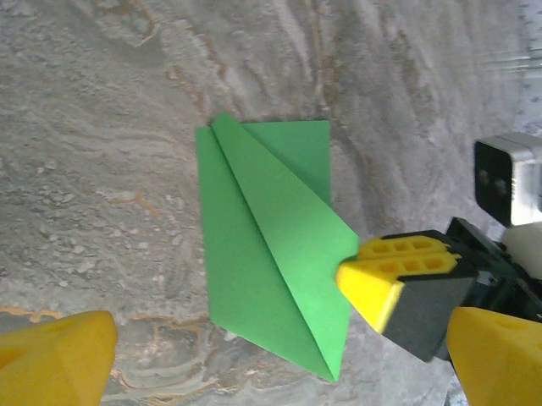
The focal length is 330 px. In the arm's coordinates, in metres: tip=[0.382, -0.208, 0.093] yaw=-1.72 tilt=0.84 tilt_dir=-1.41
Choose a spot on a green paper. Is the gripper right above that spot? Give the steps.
Green paper: pixel (277, 243)
Where the gripper would land: (153, 258)
Gap right in the picture ≈ 0.064 m
Gap up in the picture ≈ -0.006 m (as if seen from straight overhead; perspective puts the point's pixel above the landing spot)
Picture right, in the arm's axes = (cos(yaw), sin(yaw)) = (cos(-1.72), sin(-1.72)) = (-0.149, -0.989)
Picture up, in the arm's axes = (-sin(yaw), cos(yaw)) = (0.989, -0.149)
Move = gap right × picture right + gap up × picture up = 0.064 × (-0.149, -0.989) + (-0.006) × (0.989, -0.149) = (-0.015, -0.062) m
Goal = tip + move = (0.382, -0.208) + (-0.015, -0.062) = (0.367, -0.270) m
Distance to move = √((-0.015)² + (-0.062)²) = 0.064 m
Lined up (within 0.02 m)? 0.064 ≥ 0.02, so no
